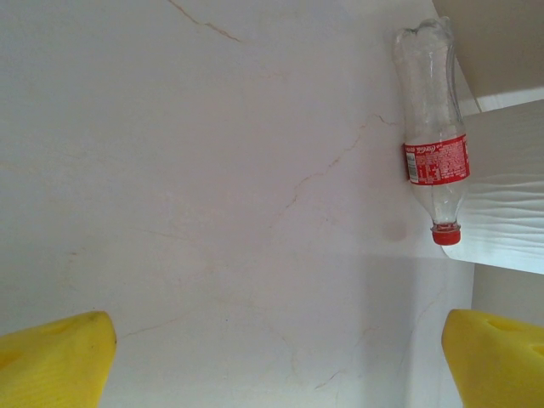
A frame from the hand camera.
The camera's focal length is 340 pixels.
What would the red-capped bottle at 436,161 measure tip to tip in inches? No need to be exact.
9 in.
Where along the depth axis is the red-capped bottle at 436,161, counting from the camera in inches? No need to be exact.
13 in.
